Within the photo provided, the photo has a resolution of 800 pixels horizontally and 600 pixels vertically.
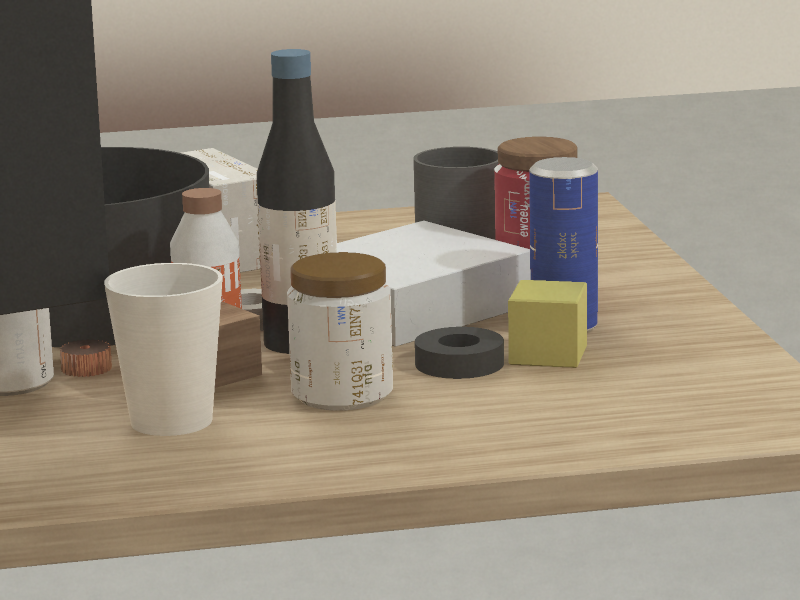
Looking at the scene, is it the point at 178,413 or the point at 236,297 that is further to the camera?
the point at 236,297

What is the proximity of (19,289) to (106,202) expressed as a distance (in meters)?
0.378

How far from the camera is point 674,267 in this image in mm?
1983

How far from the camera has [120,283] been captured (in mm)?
1635

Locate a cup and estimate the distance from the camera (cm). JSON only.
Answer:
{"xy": [167, 343], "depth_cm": 159.1}

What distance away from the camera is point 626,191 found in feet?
18.424

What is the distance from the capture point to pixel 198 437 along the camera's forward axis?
1.615 meters

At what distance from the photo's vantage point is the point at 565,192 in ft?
5.807

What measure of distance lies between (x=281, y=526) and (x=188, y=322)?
0.562 feet

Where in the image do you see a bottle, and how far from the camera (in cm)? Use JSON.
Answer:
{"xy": [291, 191], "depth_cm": 174.5}

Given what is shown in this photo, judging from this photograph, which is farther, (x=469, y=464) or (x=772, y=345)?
(x=772, y=345)

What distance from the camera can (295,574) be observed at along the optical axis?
11.451 feet

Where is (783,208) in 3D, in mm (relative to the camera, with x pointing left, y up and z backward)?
(-905, 216, -5430)

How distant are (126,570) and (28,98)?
79.90 inches

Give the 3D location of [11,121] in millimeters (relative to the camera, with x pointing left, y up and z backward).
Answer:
(266, 122, -1573)

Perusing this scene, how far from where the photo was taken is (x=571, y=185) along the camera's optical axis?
1.769 m

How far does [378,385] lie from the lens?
1660mm

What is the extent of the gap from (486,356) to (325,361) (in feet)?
0.463

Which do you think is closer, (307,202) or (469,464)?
(469,464)
